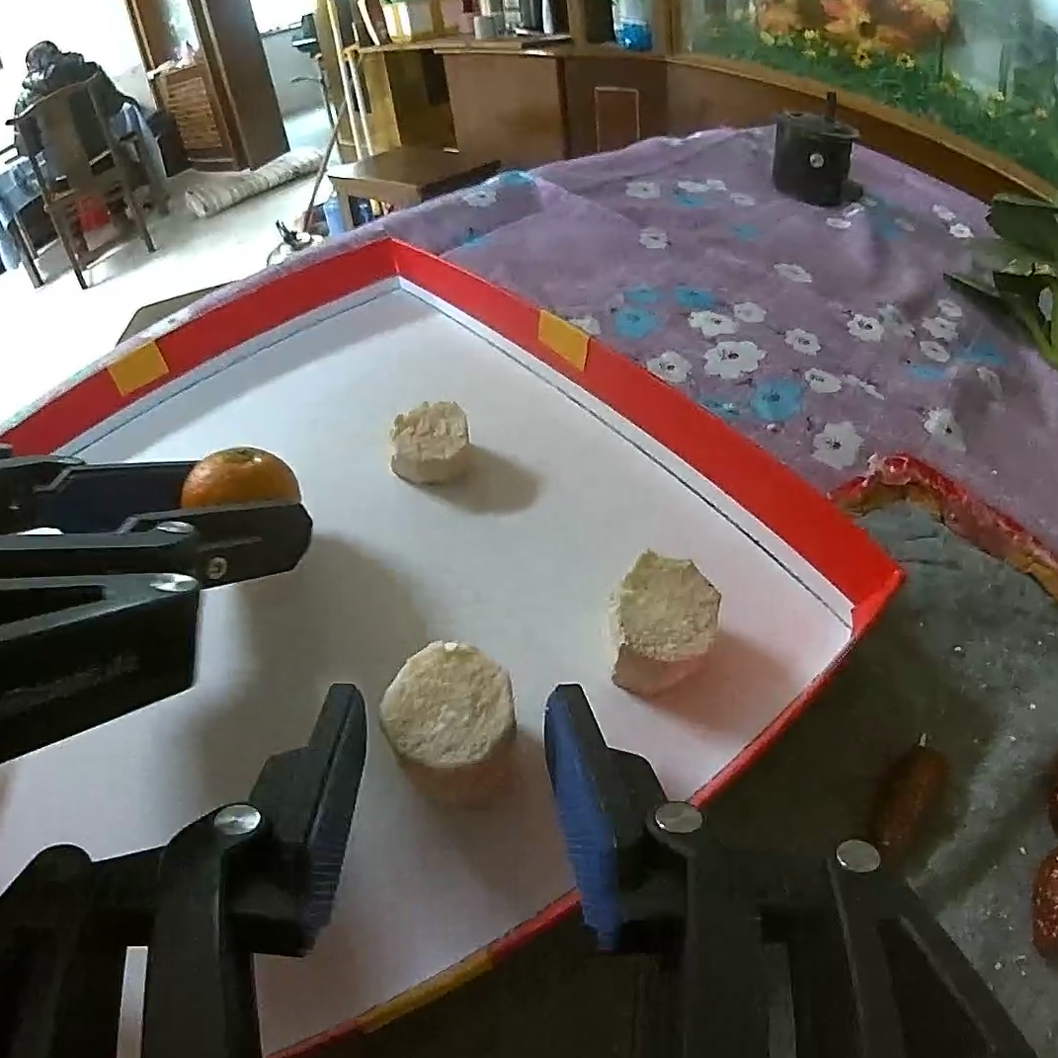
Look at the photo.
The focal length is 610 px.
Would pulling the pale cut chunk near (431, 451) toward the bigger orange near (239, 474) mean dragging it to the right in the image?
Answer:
No.
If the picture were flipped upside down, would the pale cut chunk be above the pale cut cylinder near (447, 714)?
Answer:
No.
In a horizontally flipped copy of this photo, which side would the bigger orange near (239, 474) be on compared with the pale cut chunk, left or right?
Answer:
Right.
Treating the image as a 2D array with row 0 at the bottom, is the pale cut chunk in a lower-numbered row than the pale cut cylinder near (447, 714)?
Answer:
No.
